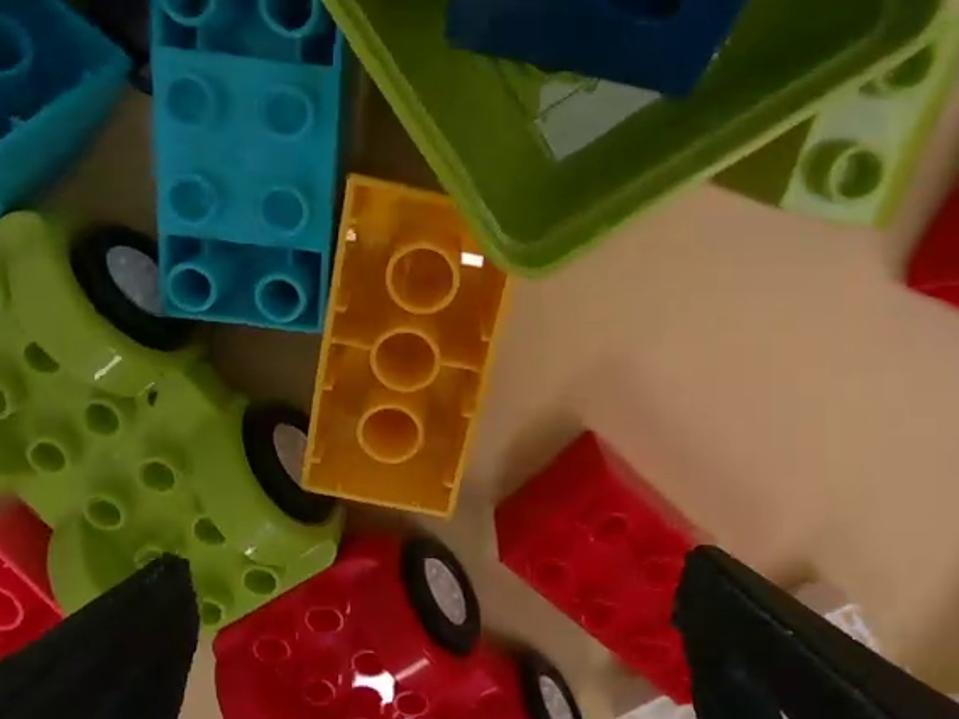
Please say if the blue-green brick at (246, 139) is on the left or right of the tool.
left
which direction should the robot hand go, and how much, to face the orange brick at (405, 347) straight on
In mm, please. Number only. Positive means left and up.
[+6, +14]
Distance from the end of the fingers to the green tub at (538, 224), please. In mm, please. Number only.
56
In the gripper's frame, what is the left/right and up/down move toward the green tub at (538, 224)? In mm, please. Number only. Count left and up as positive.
[-15, +45]
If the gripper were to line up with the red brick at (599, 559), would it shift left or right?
right
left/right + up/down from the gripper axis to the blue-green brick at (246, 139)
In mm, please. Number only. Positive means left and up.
[+33, +55]
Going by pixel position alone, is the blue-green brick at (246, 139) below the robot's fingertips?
no
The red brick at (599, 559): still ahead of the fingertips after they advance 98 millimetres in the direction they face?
no
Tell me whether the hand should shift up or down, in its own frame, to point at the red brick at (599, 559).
down
